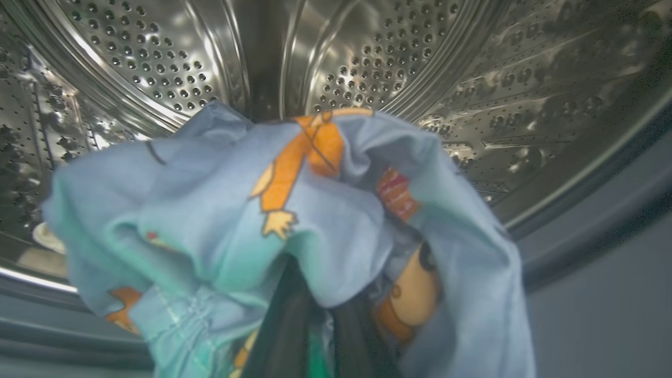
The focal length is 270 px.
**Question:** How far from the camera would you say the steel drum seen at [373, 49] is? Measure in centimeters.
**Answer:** 34.9 centimeters

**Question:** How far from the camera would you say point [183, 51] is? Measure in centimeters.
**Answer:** 31.8 centimeters

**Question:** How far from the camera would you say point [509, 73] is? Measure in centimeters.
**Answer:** 28.4 centimeters

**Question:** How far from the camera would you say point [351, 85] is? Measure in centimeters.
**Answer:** 37.6 centimeters

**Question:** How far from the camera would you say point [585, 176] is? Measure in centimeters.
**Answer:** 11.5 centimeters

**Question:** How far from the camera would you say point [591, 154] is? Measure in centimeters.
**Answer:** 11.5 centimeters

